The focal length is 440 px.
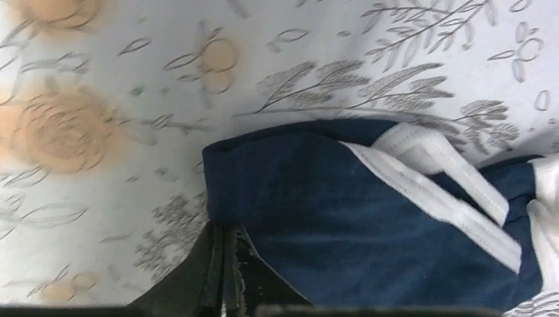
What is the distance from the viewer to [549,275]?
211mm

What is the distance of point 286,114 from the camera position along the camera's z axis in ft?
0.47

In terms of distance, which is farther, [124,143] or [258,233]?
[258,233]

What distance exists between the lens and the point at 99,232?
0.475 ft

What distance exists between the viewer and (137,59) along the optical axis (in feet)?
0.39

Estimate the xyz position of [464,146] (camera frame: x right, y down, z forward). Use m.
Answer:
(0.069, -0.004, 0.174)

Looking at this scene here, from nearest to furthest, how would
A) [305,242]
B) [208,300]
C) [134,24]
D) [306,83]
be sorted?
[208,300] → [134,24] → [306,83] → [305,242]

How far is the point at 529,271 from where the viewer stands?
206 millimetres

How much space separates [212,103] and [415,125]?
0.241 feet

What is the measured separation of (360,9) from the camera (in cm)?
13.3

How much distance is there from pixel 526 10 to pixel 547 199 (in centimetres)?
8.4

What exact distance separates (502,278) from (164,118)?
0.15m

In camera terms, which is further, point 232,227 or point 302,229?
point 302,229

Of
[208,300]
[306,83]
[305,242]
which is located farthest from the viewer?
[305,242]

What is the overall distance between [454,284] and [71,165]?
0.16 metres

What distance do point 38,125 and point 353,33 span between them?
0.10 meters

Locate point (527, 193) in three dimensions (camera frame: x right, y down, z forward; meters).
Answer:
(0.102, 0.015, 0.192)

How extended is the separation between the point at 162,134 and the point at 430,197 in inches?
3.97

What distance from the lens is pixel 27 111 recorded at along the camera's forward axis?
0.385 ft

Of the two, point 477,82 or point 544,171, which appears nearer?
point 477,82

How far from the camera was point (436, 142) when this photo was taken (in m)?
0.16

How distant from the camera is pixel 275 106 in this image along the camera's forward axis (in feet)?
0.46

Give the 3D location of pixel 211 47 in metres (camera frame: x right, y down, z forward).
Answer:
(-0.020, -0.032, 0.125)
